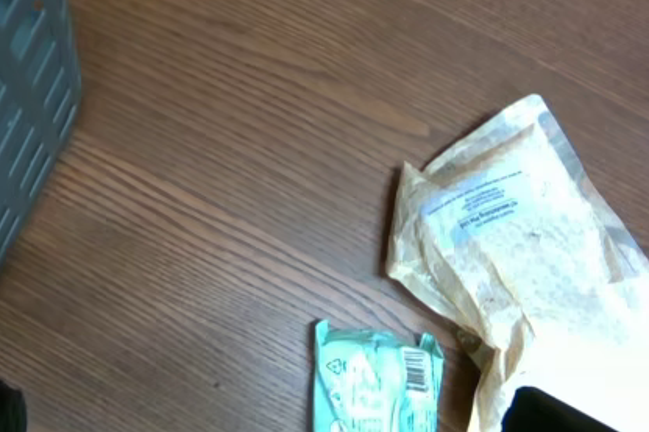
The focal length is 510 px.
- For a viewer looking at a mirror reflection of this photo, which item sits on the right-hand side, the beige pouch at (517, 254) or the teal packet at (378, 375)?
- The teal packet
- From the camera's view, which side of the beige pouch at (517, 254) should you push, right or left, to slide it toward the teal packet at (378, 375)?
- Right
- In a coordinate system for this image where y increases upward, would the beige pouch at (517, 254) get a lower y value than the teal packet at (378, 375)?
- No
